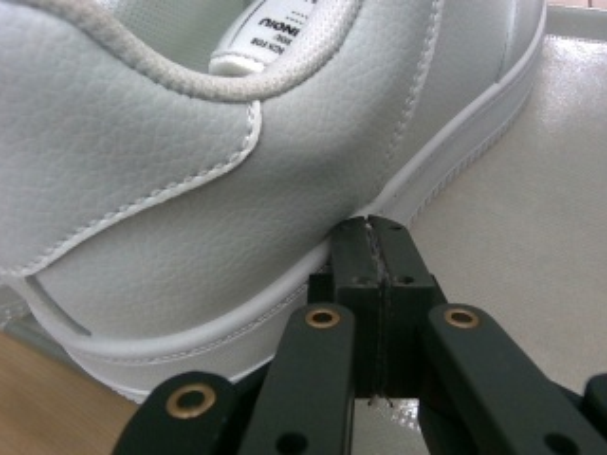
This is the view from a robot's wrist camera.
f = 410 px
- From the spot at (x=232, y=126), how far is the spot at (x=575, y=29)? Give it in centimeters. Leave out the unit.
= 21.5
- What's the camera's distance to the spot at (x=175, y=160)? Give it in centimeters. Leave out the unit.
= 9.5
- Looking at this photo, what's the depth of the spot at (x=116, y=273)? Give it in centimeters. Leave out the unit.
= 10.6
